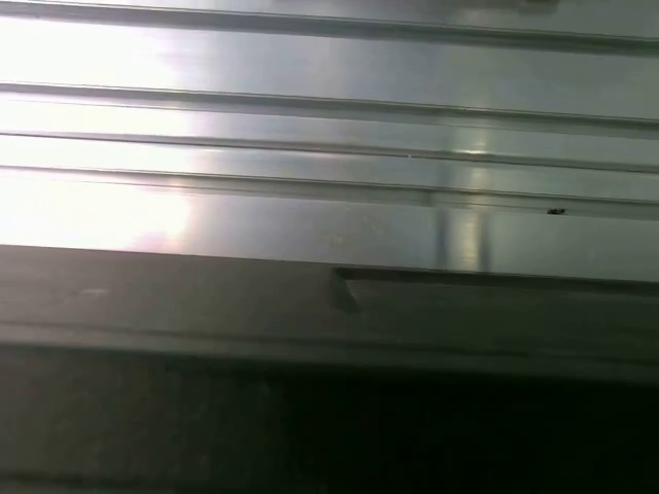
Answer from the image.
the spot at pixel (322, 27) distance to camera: 198 millimetres
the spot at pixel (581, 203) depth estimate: 220 millimetres
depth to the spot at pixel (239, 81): 198 millimetres
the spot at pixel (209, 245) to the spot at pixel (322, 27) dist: 129 millimetres
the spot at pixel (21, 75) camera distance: 199 millimetres
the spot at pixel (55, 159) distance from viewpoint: 203 millimetres
